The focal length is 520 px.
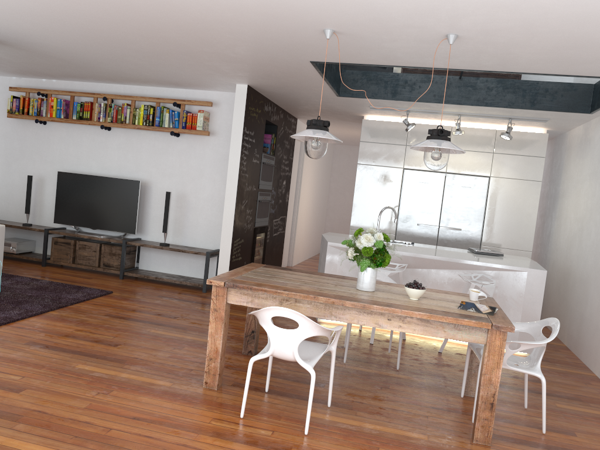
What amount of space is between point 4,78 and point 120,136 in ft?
6.57

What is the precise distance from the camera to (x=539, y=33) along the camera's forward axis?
323cm

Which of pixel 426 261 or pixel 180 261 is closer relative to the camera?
pixel 426 261

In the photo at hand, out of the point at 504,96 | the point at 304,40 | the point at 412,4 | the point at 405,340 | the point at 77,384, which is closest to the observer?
the point at 412,4

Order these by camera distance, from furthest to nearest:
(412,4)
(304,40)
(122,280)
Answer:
1. (122,280)
2. (304,40)
3. (412,4)

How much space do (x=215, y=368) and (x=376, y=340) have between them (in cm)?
210

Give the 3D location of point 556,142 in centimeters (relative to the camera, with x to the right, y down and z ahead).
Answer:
(358, -115, 724)

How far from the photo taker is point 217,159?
665 centimetres

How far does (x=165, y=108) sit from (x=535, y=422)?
5.33m

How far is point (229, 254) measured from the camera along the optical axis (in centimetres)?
609

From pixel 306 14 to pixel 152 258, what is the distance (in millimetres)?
4461

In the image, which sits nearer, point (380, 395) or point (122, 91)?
point (380, 395)

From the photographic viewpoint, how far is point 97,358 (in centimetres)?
377

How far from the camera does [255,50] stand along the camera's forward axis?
440cm

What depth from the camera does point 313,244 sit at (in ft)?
36.0

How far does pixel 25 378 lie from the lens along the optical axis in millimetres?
3293

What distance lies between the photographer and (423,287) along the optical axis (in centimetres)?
344

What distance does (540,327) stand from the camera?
11.8 ft

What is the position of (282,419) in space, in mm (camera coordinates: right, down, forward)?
(-104, 1167, 3113)

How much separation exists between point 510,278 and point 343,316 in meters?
2.51

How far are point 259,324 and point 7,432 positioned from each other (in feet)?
6.56

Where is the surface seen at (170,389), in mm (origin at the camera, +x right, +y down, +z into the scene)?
(-840, 1068, 3378)

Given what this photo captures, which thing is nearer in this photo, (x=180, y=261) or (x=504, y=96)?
(x=504, y=96)
